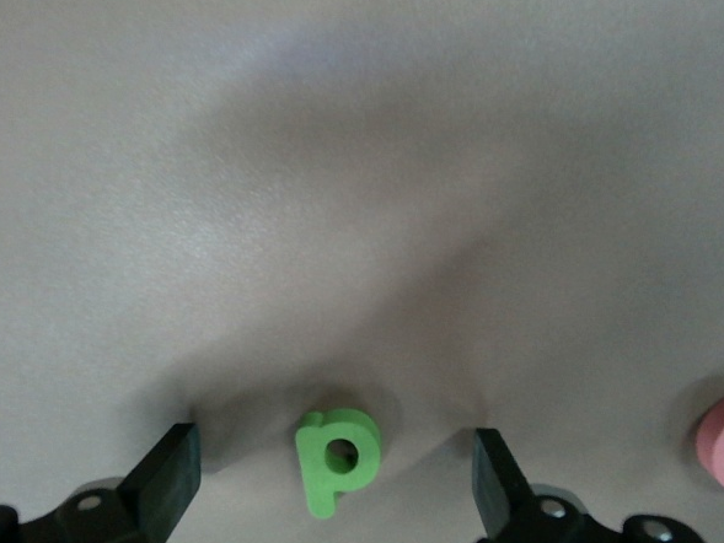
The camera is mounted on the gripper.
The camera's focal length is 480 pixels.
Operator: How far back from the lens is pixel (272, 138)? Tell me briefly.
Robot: The depth is 5.1in.
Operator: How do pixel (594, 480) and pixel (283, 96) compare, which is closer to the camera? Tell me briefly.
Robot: Pixel (283, 96), I think.
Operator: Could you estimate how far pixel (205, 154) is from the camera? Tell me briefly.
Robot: Pixel (205, 154) sits about 5.2in away.
